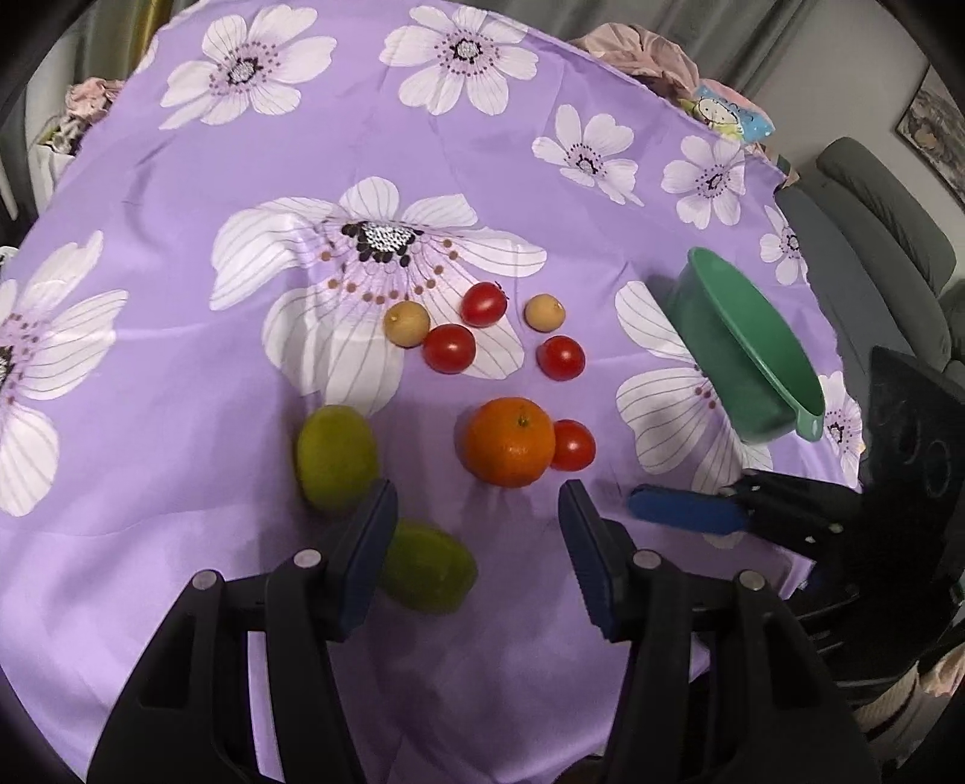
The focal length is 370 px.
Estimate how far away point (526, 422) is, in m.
0.16
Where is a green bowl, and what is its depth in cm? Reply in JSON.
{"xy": [765, 382], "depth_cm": 21.0}
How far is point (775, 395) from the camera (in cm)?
20.8
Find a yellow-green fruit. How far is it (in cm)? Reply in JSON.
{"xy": [336, 456], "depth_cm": 12.8}
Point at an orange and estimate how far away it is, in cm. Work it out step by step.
Pixel: (507, 439)
Edge pixels: (461, 442), (555, 442)
Size in the image = 555 − 461 = 94 px
Real size ≈ 4.2 cm
Distance = focal length × real size / size in the image = 370 × 4.2 / 94 = 16.5 cm
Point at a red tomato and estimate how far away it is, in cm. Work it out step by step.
Pixel: (447, 347)
Edge pixels: (422, 348), (476, 348)
Size in the image = 476 − 422 = 54 px
Real size ≈ 2.9 cm
Distance = focal length × real size / size in the image = 370 × 2.9 / 54 = 19.9 cm
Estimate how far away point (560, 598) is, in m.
0.15
